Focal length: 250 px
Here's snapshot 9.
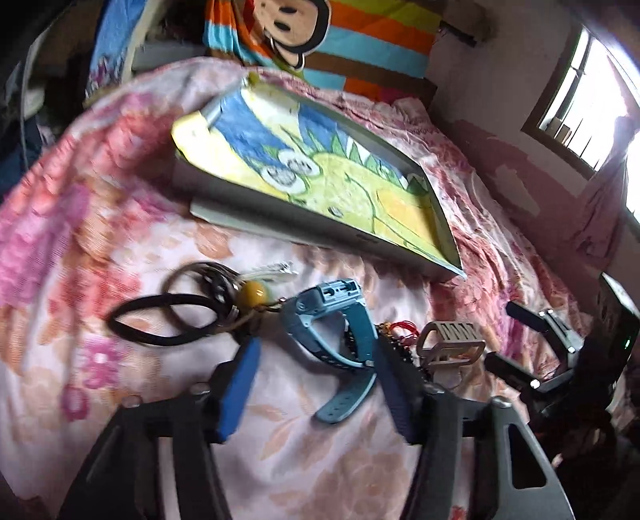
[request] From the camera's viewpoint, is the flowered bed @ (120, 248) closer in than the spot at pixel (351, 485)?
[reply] no
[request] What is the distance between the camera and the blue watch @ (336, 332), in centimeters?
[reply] Looks like 17.7 cm.
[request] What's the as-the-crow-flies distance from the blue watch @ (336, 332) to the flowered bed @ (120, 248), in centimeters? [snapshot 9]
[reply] Around 16.2 cm, point to point.
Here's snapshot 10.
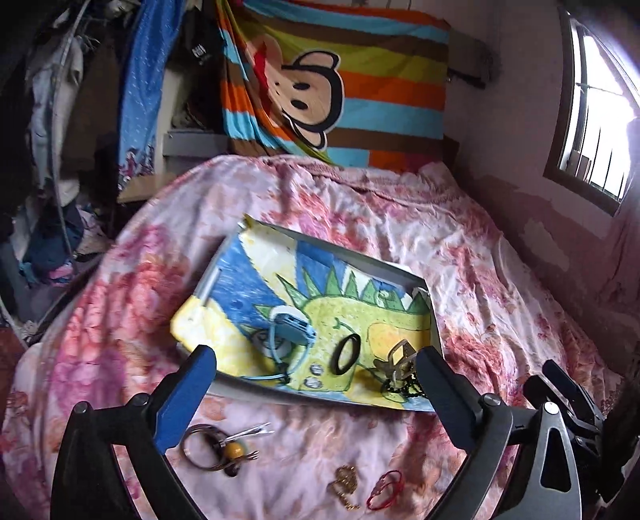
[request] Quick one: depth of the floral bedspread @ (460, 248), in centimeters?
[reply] Maybe 79.0 cm.
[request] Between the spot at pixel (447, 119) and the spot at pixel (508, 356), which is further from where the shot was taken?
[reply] Probably the spot at pixel (447, 119).
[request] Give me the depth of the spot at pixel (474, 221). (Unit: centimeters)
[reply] Roughly 106.7 cm from the viewpoint.
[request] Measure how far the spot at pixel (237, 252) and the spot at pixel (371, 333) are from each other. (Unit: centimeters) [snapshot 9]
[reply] Best guess: 11.3 cm.
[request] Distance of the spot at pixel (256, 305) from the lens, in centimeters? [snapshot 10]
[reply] The camera is 33.2 cm from the spot at pixel (256, 305).
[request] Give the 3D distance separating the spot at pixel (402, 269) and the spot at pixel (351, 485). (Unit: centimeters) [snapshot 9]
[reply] 23.1 cm or so.
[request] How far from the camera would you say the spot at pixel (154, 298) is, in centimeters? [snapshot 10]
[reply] I'd estimate 30.0 cm.
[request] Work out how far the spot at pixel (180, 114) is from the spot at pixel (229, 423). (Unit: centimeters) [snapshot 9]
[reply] Just about 32.8 cm.
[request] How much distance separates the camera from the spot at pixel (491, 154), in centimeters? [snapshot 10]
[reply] 120.3 cm or so.
